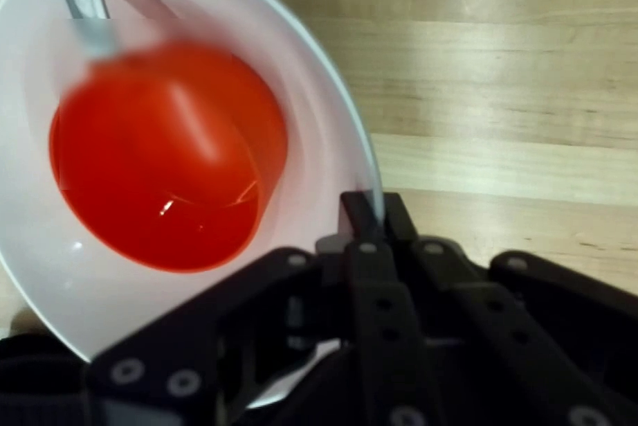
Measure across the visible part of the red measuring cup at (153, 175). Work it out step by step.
Real size: about 10.0 cm
Opposite edges: (118, 252), (213, 45)
Size in the image = sqrt((213 - 118)^2 + (252 - 45)^2) = 228 px
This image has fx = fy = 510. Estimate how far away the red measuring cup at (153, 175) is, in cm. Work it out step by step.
Distance = focal length * real size / size in the image = 510 * 10.0 / 228 = 22.4 cm
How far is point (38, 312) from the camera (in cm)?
22.4
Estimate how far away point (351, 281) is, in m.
0.107
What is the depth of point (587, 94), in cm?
22.6
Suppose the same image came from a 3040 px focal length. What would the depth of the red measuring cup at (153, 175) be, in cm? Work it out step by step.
Distance = focal length * real size / size in the image = 3040 * 10.0 / 228 = 133.3 cm
